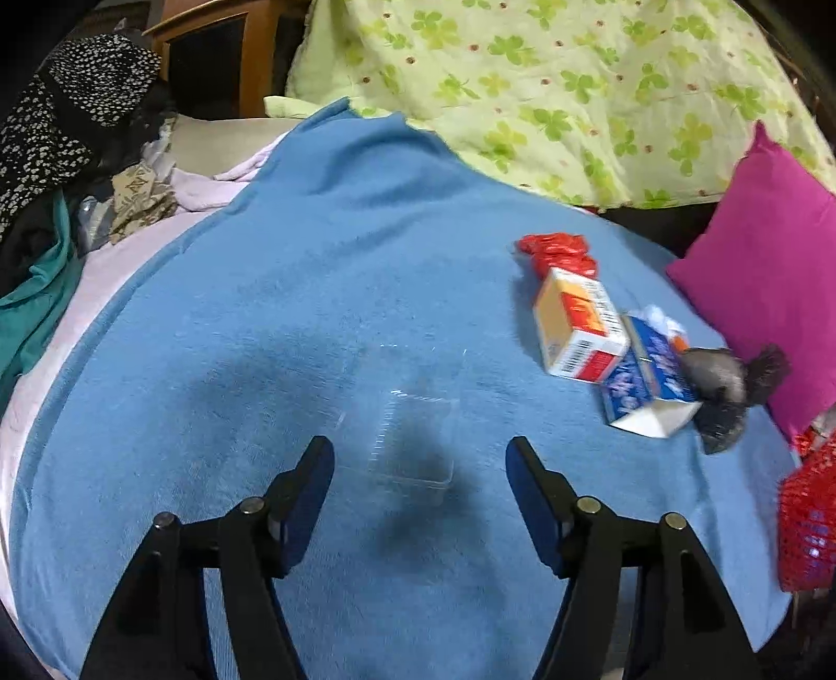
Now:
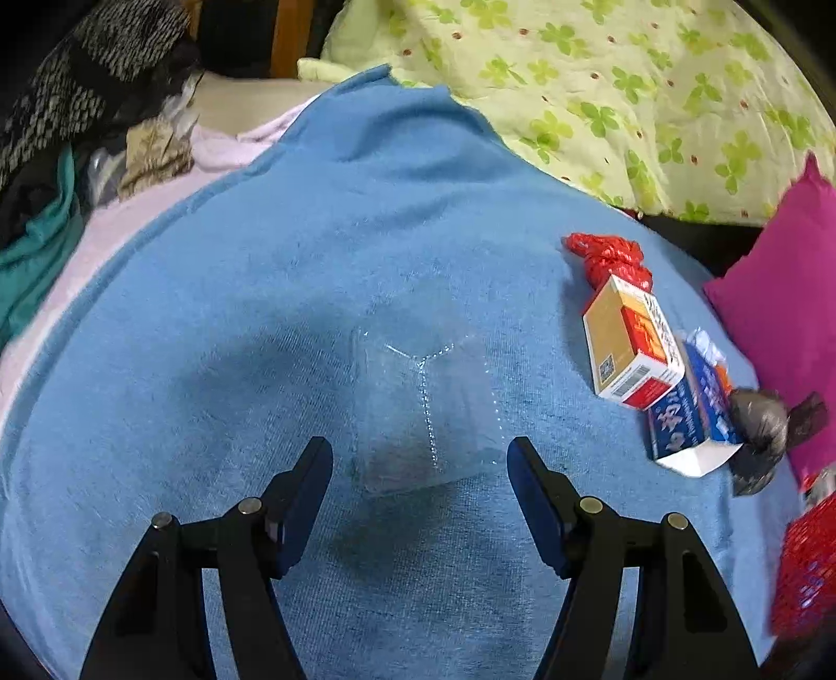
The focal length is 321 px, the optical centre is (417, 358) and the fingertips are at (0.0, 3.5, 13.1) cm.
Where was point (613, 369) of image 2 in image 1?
[559, 348]
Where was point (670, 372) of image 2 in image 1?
[610, 343]
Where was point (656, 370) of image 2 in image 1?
[597, 342]
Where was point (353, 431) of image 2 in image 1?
[343, 431]
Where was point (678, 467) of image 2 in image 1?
[636, 429]
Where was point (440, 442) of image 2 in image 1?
[420, 436]
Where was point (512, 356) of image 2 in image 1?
[469, 350]
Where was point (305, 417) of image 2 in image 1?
[299, 423]
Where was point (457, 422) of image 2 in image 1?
[431, 415]
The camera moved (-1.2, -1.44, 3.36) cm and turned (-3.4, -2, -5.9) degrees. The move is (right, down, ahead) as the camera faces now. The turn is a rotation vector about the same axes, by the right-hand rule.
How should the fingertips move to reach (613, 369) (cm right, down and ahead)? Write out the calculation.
In image 1: (559, 348)
Lens distortion: too large to triangulate
Depth ≈ 16.7 cm
Right of the camera ≈ 11.8 cm
Down from the camera ≈ 0.6 cm
From the fingertips = (right, down, depth) - fingertips = (11.8, 0.6, 16.7) - (0.0, 3.5, 13.1) = (11.8, -2.9, 3.6) cm
Between the fingers? no
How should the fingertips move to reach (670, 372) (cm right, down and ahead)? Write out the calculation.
In image 1: (610, 343)
Lens distortion: too large to triangulate
Depth ≈ 14.7 cm
Right of the camera ≈ 15.0 cm
Down from the camera ≈ 0.8 cm
From the fingertips = (right, down, depth) - fingertips = (15.0, 0.8, 14.7) - (0.0, 3.5, 13.1) = (15.0, -2.7, 1.6) cm
Between the fingers? no
